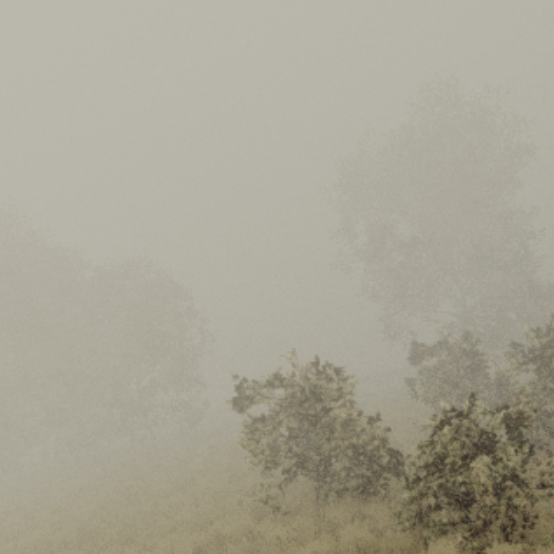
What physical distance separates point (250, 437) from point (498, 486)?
5.19 meters

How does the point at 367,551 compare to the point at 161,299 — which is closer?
the point at 367,551

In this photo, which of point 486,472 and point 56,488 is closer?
point 486,472

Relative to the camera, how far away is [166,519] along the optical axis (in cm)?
1285

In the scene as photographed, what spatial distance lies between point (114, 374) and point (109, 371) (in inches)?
108

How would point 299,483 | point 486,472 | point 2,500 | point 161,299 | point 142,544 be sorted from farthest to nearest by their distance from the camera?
point 161,299 → point 2,500 → point 299,483 → point 142,544 → point 486,472

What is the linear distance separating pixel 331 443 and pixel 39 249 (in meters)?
26.4

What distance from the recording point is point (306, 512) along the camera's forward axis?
1188 cm

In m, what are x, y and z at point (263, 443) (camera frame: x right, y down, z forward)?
(-0.33, 3.72, 11.98)

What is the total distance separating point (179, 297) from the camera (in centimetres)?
3403

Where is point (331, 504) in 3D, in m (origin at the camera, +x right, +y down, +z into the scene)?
(1.14, 4.94, 11.64)

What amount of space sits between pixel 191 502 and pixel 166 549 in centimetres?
386

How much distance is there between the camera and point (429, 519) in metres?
9.33

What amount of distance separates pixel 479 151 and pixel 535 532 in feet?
89.3

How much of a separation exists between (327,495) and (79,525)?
8.49 meters

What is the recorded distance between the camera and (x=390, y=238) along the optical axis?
33523 millimetres

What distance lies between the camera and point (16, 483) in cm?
2865

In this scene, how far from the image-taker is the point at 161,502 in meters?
15.2

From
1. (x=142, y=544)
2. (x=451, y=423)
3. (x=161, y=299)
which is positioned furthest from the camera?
(x=161, y=299)

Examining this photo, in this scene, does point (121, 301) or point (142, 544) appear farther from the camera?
point (121, 301)
